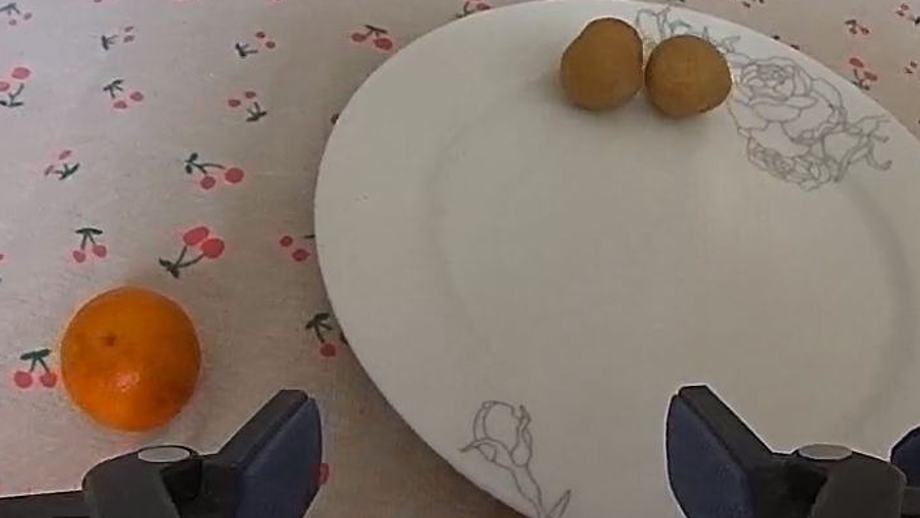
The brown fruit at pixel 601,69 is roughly 2.6 centimetres across.
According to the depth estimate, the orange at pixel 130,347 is 20.1 centimetres from the camera.
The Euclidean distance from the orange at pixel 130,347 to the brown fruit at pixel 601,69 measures 16.4 centimetres.
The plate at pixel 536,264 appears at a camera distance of 26.2 centimetres.
